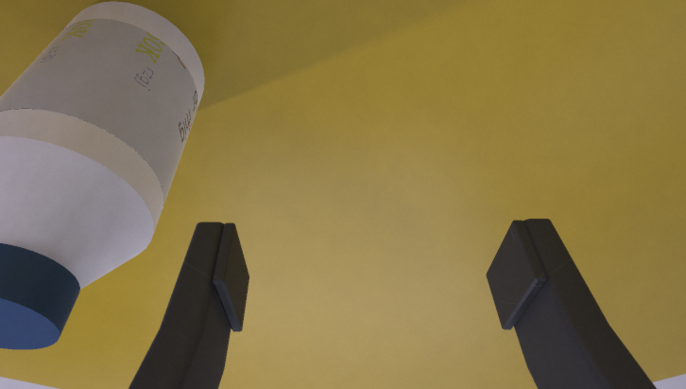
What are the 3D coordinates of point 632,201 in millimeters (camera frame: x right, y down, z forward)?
(167, 4, 248)

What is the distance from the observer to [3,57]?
0.17m

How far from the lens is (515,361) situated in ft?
1.36

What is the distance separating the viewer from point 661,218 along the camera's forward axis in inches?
10.24

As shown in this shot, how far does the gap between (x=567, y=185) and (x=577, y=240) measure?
0.06 metres

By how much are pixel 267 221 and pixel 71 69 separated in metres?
0.14

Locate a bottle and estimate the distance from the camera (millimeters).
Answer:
[63, 176], 103 millimeters

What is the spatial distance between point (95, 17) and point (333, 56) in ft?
0.29

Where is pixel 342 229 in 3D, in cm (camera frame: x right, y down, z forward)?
(-0.1, 2.2, 25.9)

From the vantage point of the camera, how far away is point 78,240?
105 millimetres

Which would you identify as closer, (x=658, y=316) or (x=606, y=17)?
(x=606, y=17)

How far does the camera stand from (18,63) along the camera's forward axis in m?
0.17

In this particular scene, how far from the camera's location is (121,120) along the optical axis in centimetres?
12.0

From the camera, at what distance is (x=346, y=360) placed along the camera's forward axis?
405 mm

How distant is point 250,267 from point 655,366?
0.43 metres

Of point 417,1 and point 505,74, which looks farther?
point 505,74

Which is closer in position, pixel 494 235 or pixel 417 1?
pixel 417 1

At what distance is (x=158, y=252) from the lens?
0.27 m
